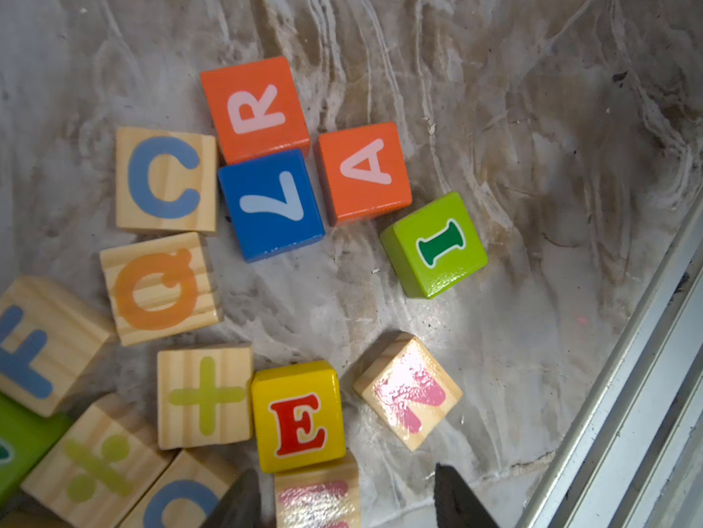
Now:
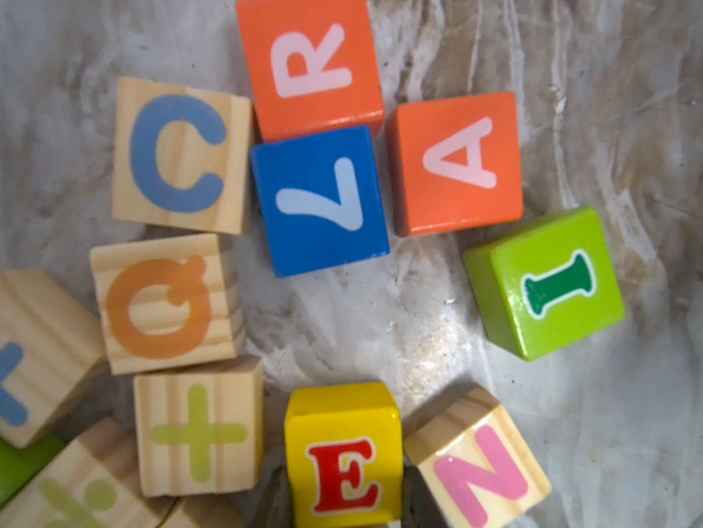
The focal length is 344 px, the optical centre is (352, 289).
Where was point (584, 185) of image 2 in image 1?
[456, 181]
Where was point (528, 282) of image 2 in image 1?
[420, 243]
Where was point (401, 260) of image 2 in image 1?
[336, 245]
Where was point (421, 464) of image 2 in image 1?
[364, 392]
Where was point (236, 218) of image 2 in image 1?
[211, 220]
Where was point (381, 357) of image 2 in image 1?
[329, 319]
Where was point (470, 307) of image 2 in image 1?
[391, 274]
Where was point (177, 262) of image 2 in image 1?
[168, 254]
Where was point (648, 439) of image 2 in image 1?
[532, 357]
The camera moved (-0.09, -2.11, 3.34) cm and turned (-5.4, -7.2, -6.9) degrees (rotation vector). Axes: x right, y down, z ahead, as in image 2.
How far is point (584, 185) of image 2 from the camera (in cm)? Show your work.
Match in image 1: (456, 181)
Lens distortion: small
Without the rotation = (456, 181) rotated by (5.4, 7.2, 6.9) degrees = (526, 155)
Disparity in x = 526 - 584 = -58 px
Pixels from centre = 526 - 352 = 174 px
Depth = (focal length × move right - pixels from centre × move ahead) / disparity = (344 × (-0.09) - 174 × 3.34) / (-58) = (-30.96 - 581.16) / (-58) = -612.12 / (-58) = 10.6 cm
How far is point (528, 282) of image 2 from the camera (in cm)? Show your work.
Match in image 1: (420, 243)
Lens distortion: small
Without the rotation = (420, 243) rotated by (5.4, 7.2, 6.9) degrees = (475, 219)
Disparity in y = 219 - 282 = -63 px
Pixels from centre = 219 - 289 = -70 px
Depth = (focal length × move down - pixels from centre × move ahead) / disparity = (344 × (-2.11) - (-70) × 3.34) / (-63) = (-725.84 - (-233.8)) / (-63) = -492.04 / (-63) = 7.8 cm
